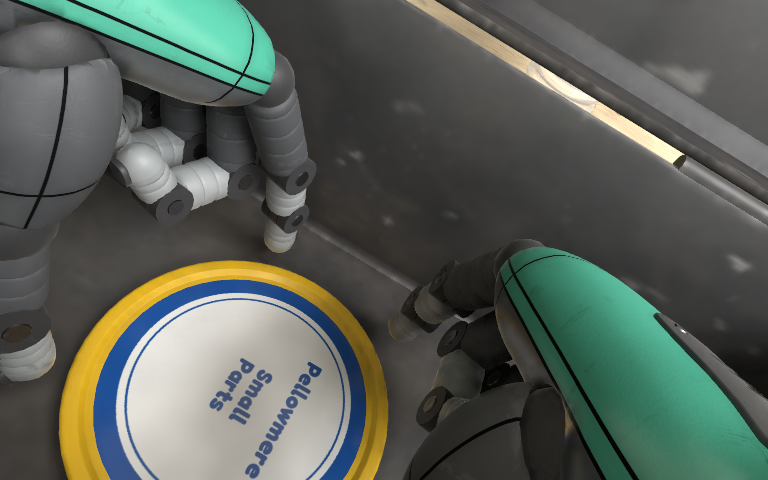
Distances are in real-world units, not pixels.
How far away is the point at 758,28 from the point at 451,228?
144 millimetres

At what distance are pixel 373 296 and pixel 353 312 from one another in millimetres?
15

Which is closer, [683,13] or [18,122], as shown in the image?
[18,122]

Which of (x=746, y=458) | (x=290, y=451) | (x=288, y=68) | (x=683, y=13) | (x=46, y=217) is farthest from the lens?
(x=683, y=13)

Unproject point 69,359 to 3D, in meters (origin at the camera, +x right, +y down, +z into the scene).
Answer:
(-0.112, 0.042, 0.178)

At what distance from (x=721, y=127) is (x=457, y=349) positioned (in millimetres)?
153

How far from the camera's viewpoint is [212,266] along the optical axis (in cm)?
21.1

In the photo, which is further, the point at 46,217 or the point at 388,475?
the point at 388,475

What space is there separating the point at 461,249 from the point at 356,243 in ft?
0.178

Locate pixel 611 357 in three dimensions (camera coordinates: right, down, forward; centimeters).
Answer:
(4.0, 2.1, 8.9)

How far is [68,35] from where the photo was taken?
10.0 centimetres

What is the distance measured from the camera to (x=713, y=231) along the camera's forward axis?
186 millimetres

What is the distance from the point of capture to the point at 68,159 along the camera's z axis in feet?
0.352

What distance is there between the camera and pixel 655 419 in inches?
3.00

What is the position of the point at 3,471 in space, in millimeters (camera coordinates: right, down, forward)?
(-116, 71, 153)

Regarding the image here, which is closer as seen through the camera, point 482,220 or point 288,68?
point 288,68

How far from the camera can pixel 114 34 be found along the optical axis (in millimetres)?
105

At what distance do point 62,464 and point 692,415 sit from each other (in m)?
0.177

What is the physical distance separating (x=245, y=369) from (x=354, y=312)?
60mm

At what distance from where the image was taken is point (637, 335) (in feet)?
0.306

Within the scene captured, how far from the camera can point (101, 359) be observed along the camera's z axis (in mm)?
175

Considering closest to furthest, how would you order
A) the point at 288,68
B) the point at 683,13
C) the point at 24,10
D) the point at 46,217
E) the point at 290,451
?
1. the point at 24,10
2. the point at 46,217
3. the point at 288,68
4. the point at 290,451
5. the point at 683,13

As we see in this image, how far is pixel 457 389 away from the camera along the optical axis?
0.539ft
